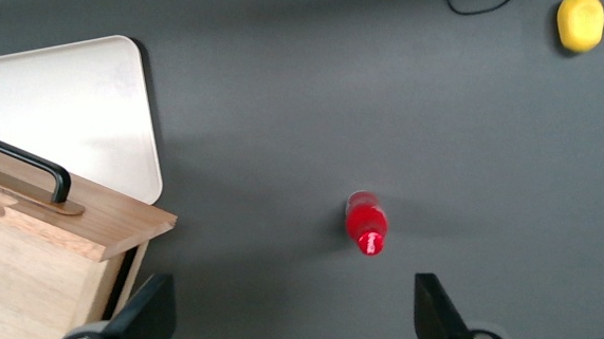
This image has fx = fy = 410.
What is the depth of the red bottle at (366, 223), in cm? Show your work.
True span ≈ 5.2 cm
Endpoints: (346, 223), (387, 223)
Span in pixels = 387 - 346 = 41 px
Distance from the camera = focal length * true span / span in pixels = 410 * 5.2 / 41 = 52.0 cm
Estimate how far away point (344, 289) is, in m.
0.63
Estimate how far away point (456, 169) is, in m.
0.61
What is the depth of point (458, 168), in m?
0.61
